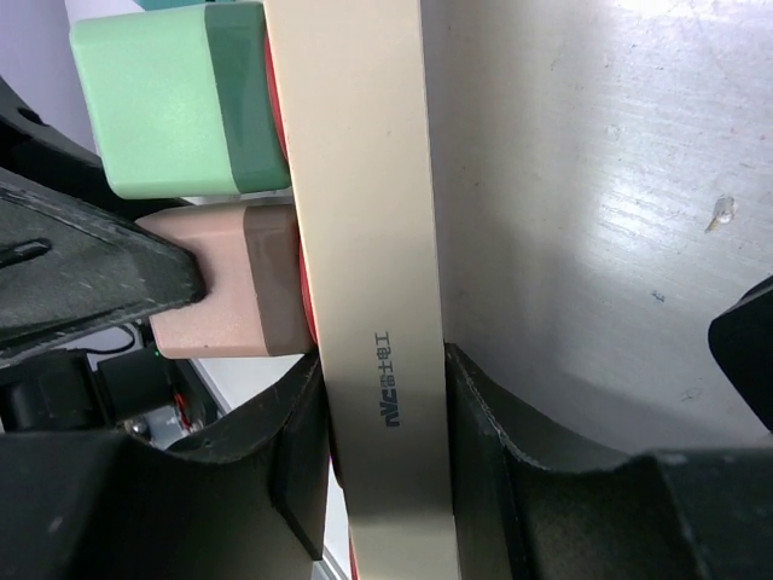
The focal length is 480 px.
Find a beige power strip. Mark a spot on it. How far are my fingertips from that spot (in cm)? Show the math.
Where the fingertips would meet: pixel (391, 355), depth ~ 14.9 cm
Beige power strip: pixel (347, 57), depth ~ 8.9 cm
Forward = object depth - fingertip depth = 8.9 - 14.9 = -6.0 cm
Right of the fingertips ~ -0.8 cm
Down from the fingertips ~ -6.3 cm
Distance = sqrt(forward**2 + right**2 + down**2) = sqrt((-6.0)**2 + (-0.8)**2 + (-6.3)**2) = 8.7 cm
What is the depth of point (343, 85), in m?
0.091
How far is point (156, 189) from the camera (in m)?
0.109
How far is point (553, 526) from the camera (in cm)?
5.4
